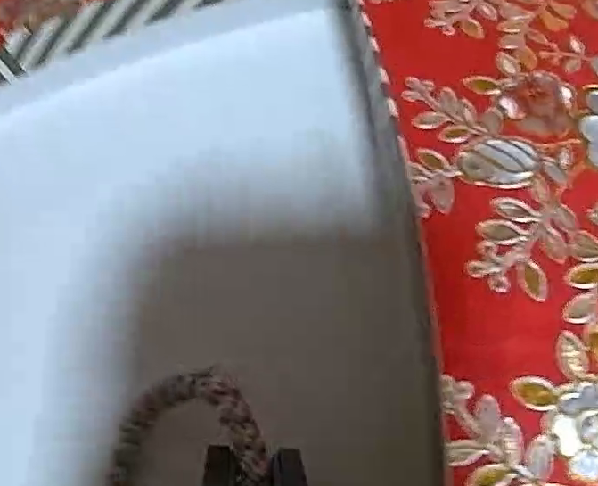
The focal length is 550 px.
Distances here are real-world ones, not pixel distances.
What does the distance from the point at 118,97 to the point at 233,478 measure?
0.168 metres

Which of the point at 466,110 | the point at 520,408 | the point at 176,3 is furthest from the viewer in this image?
the point at 176,3

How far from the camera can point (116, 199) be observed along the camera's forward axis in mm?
187

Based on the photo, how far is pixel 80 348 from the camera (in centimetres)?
16.2

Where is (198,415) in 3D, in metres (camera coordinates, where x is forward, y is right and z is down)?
(0.141, -0.027, 0.046)

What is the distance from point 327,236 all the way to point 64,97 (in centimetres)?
14.7

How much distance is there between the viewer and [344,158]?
17.0 centimetres

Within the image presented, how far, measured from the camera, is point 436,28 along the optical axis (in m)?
0.193

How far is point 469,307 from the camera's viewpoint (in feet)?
0.463

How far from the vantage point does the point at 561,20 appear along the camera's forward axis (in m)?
0.182

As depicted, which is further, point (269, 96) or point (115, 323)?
point (269, 96)

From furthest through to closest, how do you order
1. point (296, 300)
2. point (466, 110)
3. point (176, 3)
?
point (176, 3)
point (466, 110)
point (296, 300)

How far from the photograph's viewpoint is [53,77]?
8.79 inches

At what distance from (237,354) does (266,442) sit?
1.04 inches

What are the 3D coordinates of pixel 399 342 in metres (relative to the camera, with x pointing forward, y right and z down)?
(0.138, 0.026, 0.025)

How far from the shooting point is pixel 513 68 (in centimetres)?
17.5

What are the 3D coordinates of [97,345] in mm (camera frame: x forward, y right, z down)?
(161, -63, 31)

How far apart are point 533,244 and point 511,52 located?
0.078 m

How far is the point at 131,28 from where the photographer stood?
0.681 ft

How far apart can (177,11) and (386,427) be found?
0.173 meters

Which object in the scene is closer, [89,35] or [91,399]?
[91,399]

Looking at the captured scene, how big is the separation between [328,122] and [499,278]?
76 mm

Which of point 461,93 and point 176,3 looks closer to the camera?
point 461,93
